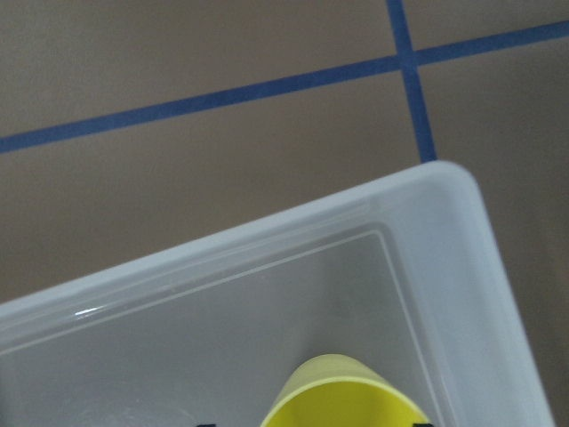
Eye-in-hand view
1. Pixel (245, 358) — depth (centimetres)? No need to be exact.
Pixel (245, 358) sits about 26 cm away.
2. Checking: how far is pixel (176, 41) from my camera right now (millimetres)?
278 mm from the camera.
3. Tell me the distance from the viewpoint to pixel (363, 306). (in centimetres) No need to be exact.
Depth: 26 cm.
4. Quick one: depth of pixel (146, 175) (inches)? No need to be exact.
The camera is 11 in from pixel (146, 175).
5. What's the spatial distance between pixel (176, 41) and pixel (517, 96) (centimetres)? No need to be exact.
Around 23 cm.
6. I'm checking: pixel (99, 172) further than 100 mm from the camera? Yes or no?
Yes.
